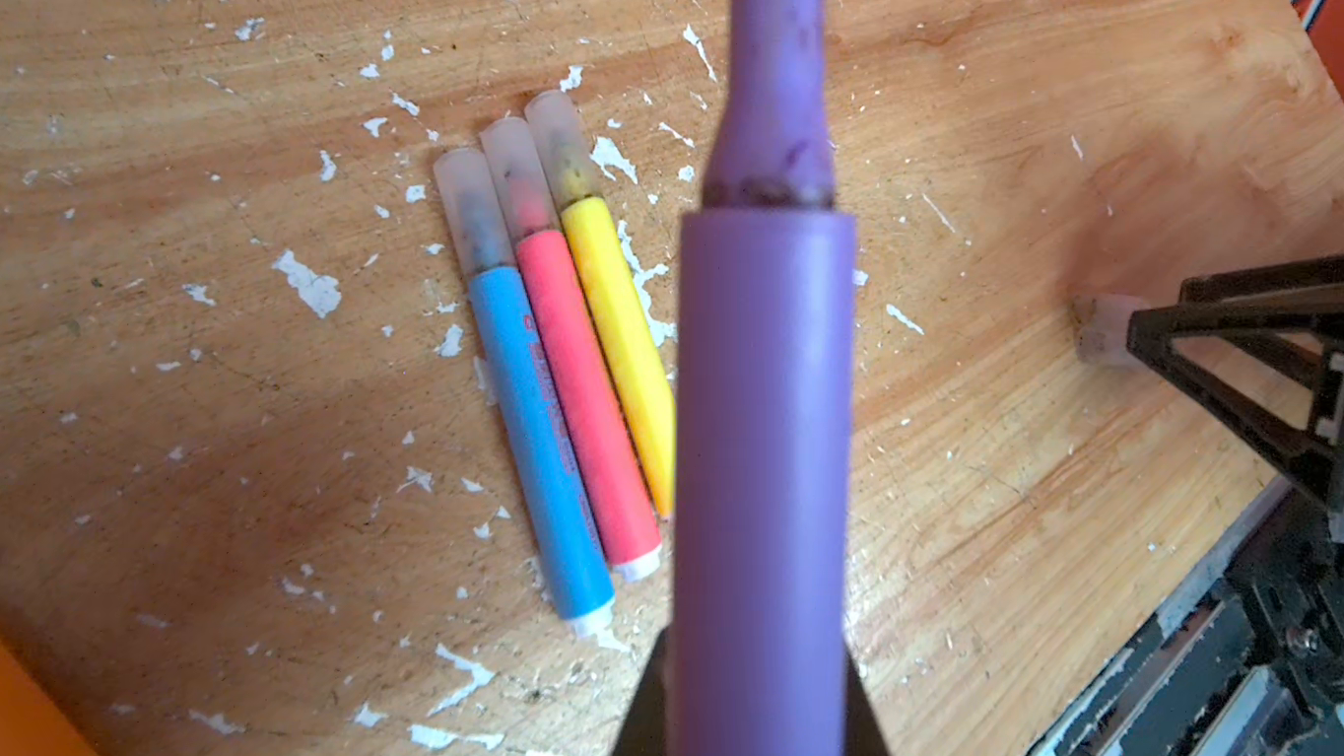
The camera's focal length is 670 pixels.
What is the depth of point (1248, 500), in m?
0.318
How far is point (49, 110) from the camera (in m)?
0.170
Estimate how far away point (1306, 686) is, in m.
0.296
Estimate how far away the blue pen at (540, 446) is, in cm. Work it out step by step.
Physical size ~ 13.9 cm
Edges: (455, 149), (594, 634)
Apparent size = sqrt((594 - 455)**2 + (634 - 149)**2) = 505 px
Distance from the camera = focal length * physical size / apparent size = 670 * 13.9 / 505 = 18.4 cm
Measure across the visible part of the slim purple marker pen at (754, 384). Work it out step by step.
Physical size ~ 1.4 cm
Edges: (679, 382), (851, 387)
Apparent size = sqrt((851 - 679)**2 + (387 - 382)**2) = 172 px
